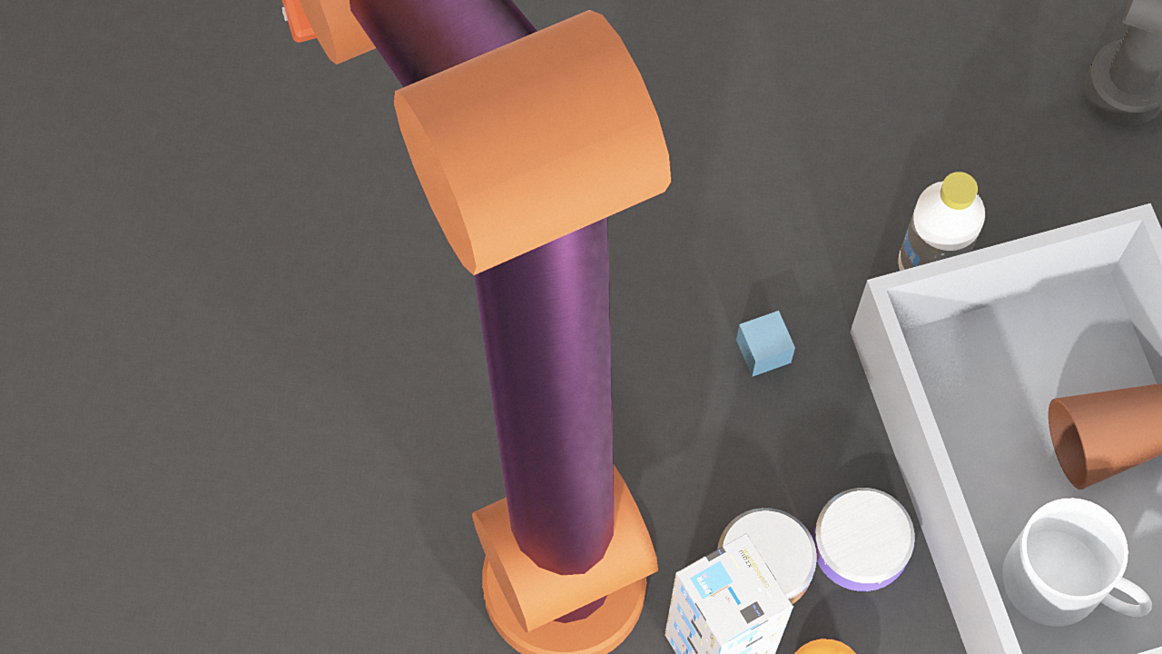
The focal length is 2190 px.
camera to the can at 863,539 distance pls roughly 1.88 meters
Calculate the distance from the spot at pixel 134,75 to the mug at 1069,565. roughly 0.97 meters
Checking: how far is the mug at 1069,565 from my camera right now? roughly 1.90 meters
Tell me which of the box at 727,604 and the spot at pixel 88,224 is more distant from the lens. the spot at pixel 88,224
please estimate depth for the spot at pixel 1004,538 roughly 1.91 meters
Please give distance of the bottle at 943,222 from the can at 863,539. roughly 0.28 meters
